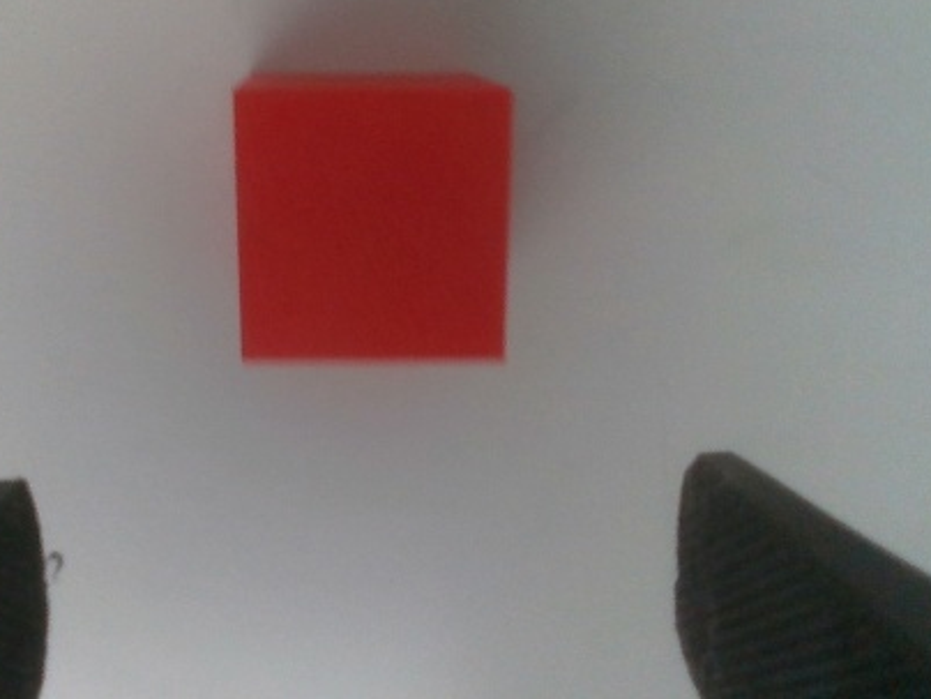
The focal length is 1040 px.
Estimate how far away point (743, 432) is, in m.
0.243
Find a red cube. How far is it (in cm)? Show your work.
Position in the image: (374, 222)
Edge pixels: (236, 216), (510, 216)
Span in pixels = 510 - 236 = 274 px
Real span: about 4.6 cm
Distance from the camera = focal length * real span / span in pixels = 1040 * 4.6 / 274 = 17.5 cm
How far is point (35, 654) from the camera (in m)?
0.116
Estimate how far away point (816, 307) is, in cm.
23.7
